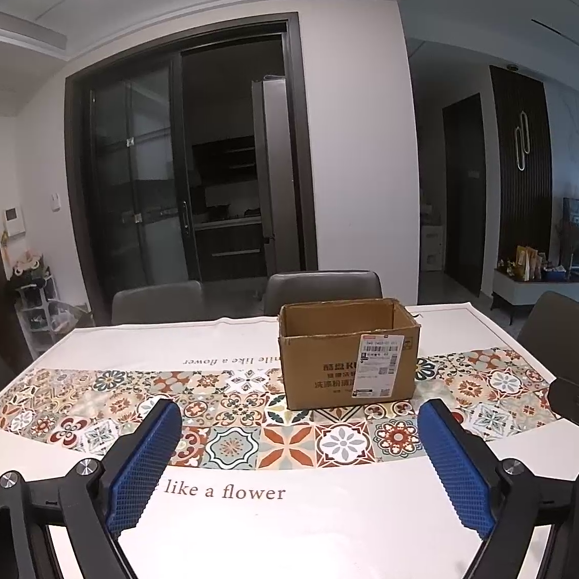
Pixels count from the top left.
1. Let me know whether the open brown cardboard box exceeds 10 cm in width. Yes or no?
yes
2. depth of the table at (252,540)
Roughly is fine.
32 cm
3. What's the distance to the open brown cardboard box from the camera position? Roughly is fine.
51 cm
